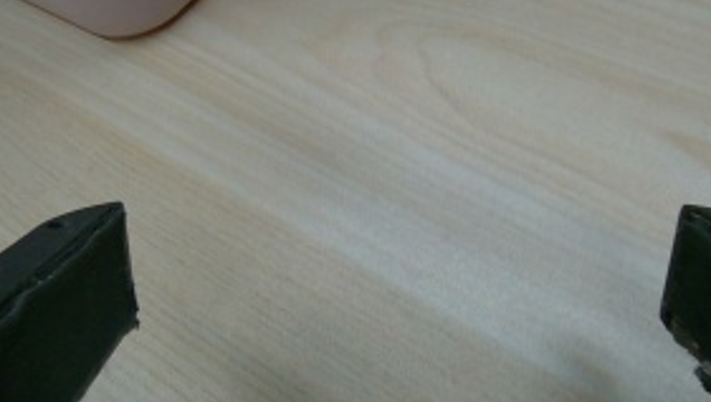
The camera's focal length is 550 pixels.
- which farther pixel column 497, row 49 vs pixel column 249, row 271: pixel column 497, row 49
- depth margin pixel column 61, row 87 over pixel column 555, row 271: 4 cm
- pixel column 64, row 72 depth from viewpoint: 17 cm
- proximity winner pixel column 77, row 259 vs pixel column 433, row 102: pixel column 77, row 259
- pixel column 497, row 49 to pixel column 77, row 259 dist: 13 cm
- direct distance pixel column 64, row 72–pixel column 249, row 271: 9 cm
